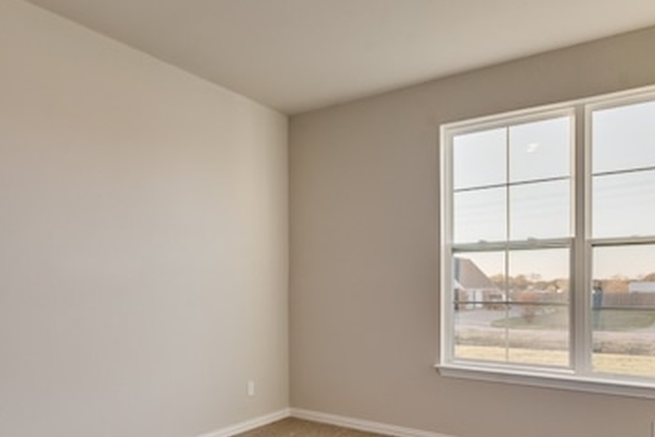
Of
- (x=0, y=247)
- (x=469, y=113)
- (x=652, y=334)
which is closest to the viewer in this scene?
(x=0, y=247)

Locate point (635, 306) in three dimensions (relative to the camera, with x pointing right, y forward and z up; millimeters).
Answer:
(1864, 3229, -557)

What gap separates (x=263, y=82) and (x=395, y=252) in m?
1.63

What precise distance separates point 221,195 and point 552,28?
7.96 ft

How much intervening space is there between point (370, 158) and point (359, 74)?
67cm

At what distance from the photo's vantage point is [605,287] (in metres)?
3.33

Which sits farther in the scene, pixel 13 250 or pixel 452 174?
pixel 452 174

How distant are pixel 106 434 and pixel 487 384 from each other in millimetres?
2554

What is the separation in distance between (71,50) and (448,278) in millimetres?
2919

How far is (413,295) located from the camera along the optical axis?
12.9ft

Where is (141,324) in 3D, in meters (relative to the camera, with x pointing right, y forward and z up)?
(-1.23, 3.23, -0.71)

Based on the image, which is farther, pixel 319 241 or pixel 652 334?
pixel 319 241

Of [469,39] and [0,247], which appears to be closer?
[0,247]

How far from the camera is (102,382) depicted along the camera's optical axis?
2.94 m

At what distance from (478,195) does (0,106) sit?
3092 mm

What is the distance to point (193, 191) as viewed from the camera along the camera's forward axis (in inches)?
147

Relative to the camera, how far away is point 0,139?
8.62 ft

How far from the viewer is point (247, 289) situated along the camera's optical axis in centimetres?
412

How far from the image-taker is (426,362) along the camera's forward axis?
3.82 m

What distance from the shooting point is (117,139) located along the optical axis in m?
3.23

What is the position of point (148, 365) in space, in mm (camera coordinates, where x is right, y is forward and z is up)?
(-1196, 3238, -985)

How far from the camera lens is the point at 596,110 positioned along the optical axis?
11.5ft

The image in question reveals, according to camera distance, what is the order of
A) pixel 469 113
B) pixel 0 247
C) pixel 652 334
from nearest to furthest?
1. pixel 0 247
2. pixel 652 334
3. pixel 469 113
